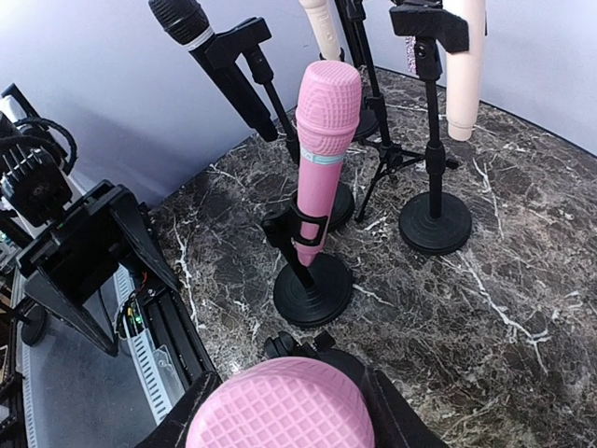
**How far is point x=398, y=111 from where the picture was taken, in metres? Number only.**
0.628

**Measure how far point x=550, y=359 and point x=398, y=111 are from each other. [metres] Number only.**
0.546

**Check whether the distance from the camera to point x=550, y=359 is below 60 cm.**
yes

